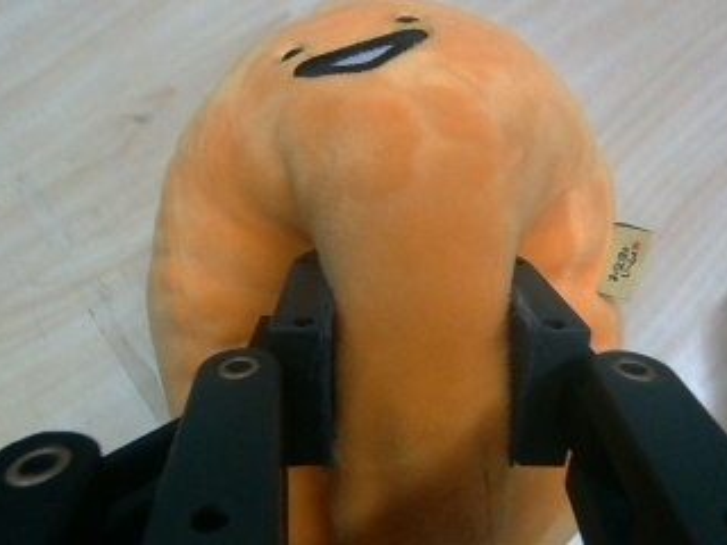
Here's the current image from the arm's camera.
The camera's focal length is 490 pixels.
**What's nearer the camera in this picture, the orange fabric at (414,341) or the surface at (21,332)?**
the orange fabric at (414,341)

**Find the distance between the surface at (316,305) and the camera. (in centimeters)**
The depth is 8.3 centimeters.

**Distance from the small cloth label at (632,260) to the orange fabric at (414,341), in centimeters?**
Somewhere around 13.7 centimeters.

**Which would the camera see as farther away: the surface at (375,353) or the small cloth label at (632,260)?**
the small cloth label at (632,260)

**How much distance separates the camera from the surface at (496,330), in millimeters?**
Close to 83 millimeters.

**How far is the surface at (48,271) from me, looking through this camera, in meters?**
That's 0.217 meters.

